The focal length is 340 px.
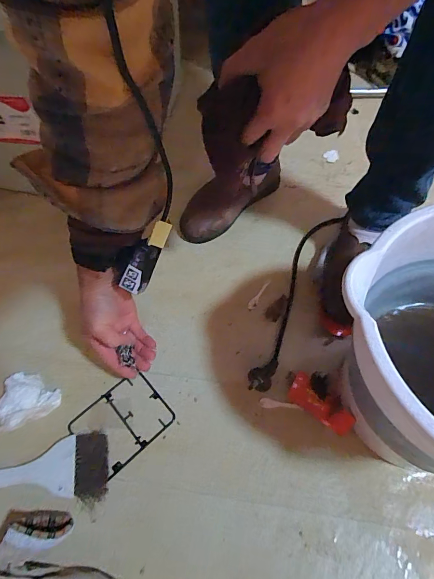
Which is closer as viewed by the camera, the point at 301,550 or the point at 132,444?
the point at 301,550

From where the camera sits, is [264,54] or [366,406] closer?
[264,54]

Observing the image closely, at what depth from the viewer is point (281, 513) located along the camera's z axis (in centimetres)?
42.1

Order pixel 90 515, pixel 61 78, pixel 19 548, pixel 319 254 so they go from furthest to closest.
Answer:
pixel 319 254 > pixel 90 515 > pixel 19 548 > pixel 61 78

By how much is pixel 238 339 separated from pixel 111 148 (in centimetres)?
35.2

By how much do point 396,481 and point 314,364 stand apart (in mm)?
173

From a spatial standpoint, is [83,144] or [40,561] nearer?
[83,144]

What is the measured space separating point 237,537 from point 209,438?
0.115 meters

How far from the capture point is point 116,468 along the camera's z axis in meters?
0.451

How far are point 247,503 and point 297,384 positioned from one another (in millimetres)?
165

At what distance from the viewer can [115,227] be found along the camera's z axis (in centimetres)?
31.4

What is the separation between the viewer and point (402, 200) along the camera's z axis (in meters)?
0.484

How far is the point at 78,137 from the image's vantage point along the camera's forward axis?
0.874ft

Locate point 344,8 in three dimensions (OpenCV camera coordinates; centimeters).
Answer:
(9.1, -20.1, 24.7)

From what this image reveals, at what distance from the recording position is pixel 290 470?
1.457ft

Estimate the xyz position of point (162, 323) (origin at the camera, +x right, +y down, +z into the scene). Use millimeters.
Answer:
(-87, 55, 549)

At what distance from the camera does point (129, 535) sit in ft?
1.363

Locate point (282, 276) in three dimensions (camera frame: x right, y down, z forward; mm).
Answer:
(114, -23, 596)

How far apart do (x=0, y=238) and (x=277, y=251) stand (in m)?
0.577

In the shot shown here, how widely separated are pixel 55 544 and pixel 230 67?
0.531m

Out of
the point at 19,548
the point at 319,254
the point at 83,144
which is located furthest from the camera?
the point at 319,254

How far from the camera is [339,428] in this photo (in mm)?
456

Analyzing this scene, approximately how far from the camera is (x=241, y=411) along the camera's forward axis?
48.5 centimetres
